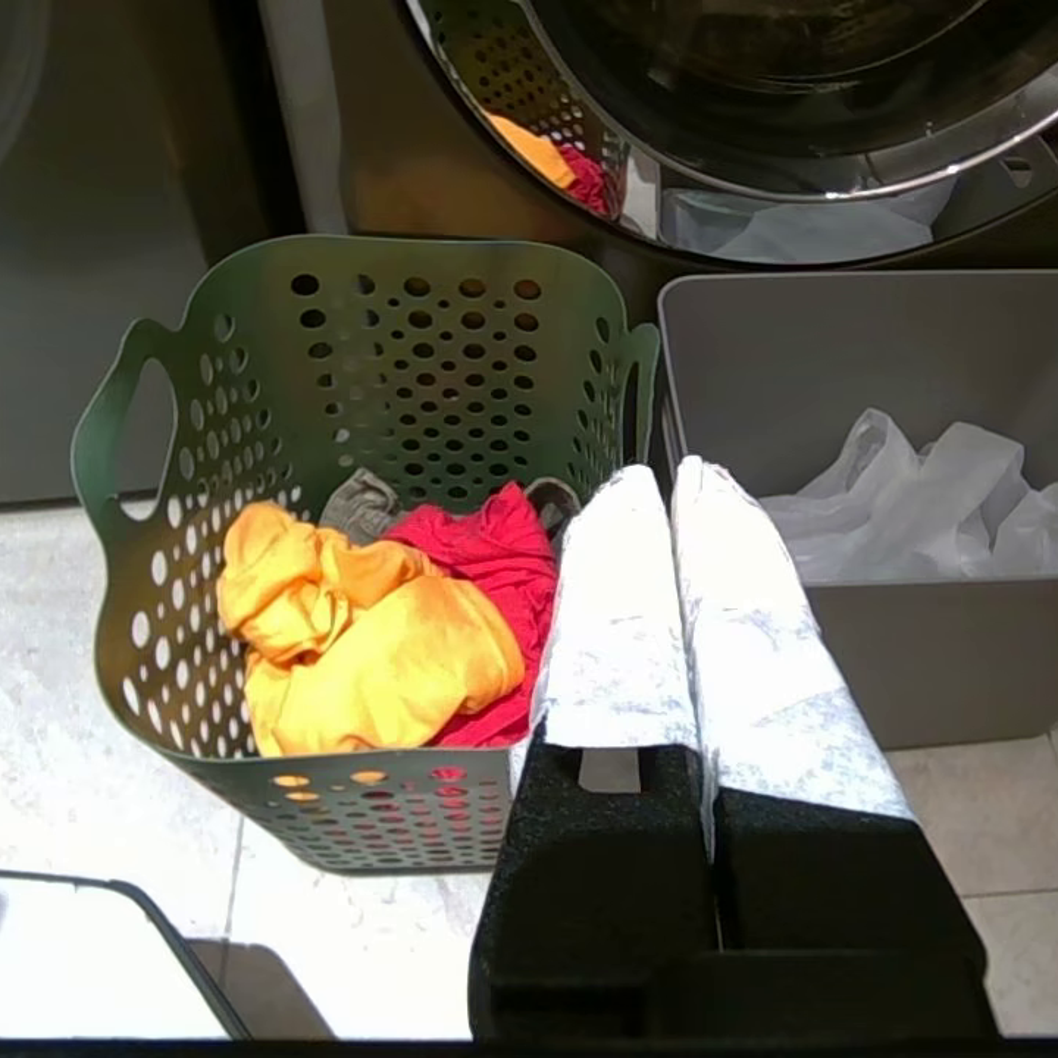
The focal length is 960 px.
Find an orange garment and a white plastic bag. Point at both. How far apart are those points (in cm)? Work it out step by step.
Orange garment: pixel (379, 637), depth ≈ 62.6 cm
White plastic bag: pixel (908, 516), depth ≈ 67.6 cm
Gap across the image ≈ 37.2 cm
Depth gap = 67.6 - 62.6 = 5.0 cm
Straight-line distance = √(gap across the image² + depth gap²) = √(37.2² + 5.0²) = 37.5 cm
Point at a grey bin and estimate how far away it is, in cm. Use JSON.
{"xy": [1038, 354], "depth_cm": 74.6}
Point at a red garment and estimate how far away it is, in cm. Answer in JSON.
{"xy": [490, 545], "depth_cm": 71.1}
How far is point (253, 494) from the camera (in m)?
0.692
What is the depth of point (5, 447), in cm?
78.5
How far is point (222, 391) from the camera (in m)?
0.644
